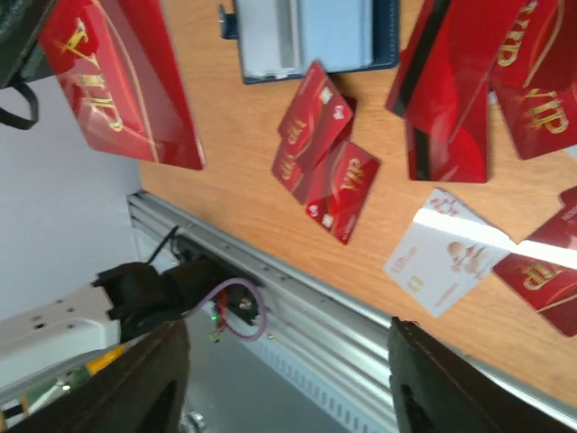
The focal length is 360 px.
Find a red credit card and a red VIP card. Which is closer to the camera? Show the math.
Red credit card: pixel (537, 115), depth: about 18.1 cm
Red VIP card: pixel (343, 178), depth: about 28.9 cm
Comparison: 18.1 < 28.9
Closer to the camera: red credit card
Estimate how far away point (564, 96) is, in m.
0.172
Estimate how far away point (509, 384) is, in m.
0.234
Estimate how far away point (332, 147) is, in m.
0.289
